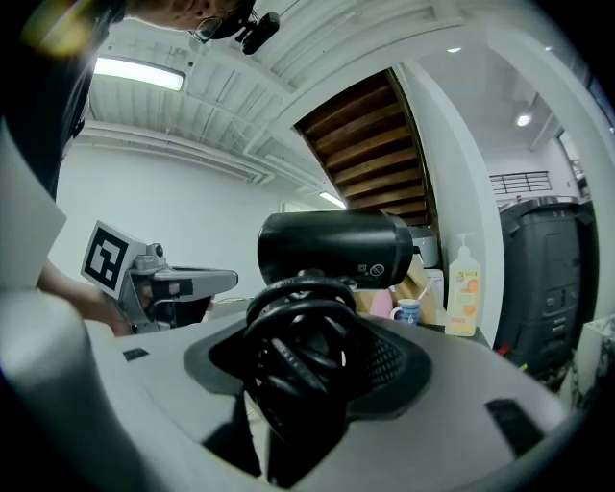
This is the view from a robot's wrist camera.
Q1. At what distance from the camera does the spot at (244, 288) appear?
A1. 236.4 centimeters

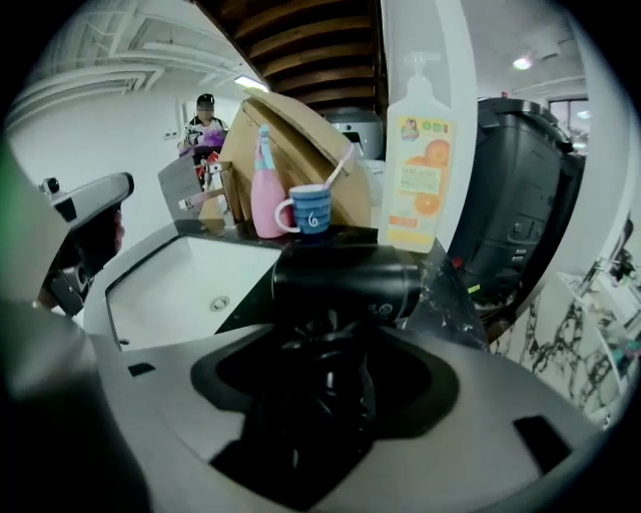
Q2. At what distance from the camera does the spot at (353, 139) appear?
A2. 103.4 centimeters

